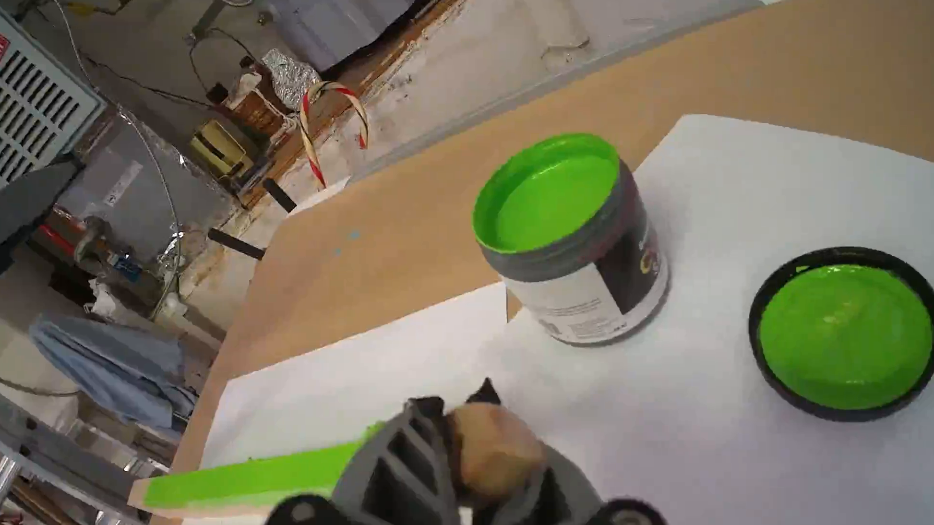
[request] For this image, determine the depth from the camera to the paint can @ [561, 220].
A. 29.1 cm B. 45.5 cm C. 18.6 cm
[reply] C
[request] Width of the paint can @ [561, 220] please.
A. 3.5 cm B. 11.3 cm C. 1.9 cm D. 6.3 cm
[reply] D
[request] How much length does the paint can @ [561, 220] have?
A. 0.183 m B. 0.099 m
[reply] B
